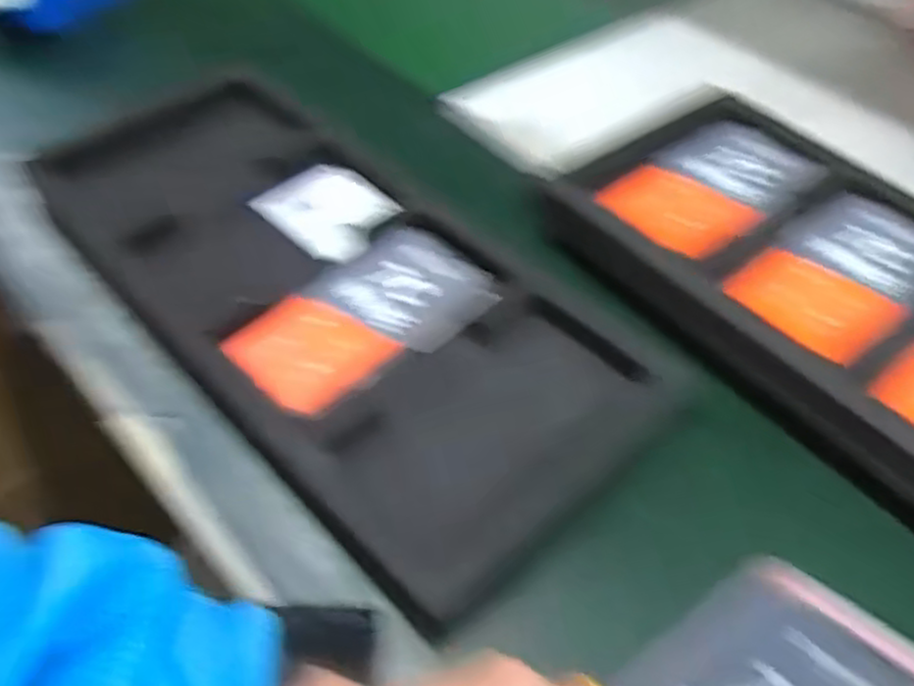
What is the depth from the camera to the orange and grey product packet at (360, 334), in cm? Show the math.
Opposite edges: (259, 390), (464, 258)
True size across the view: about 16.4 cm
Size in pixels = sqrt((464 - 259)^2 + (390 - 258)^2) = 244 px
Focal length: about 760 px
Distance from the camera = focal length * true size / size in pixels = 760 * 16.4 / 244 = 51.1 cm
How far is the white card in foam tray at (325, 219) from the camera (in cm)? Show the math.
Opposite edges: (280, 182), (364, 250)
True size across the view: about 8.4 cm
Size in pixels = sqrt((364 - 280)^2 + (250 - 182)^2) = 108 px
Distance from the camera = focal length * true size / size in pixels = 760 * 8.4 / 108 = 59.1 cm
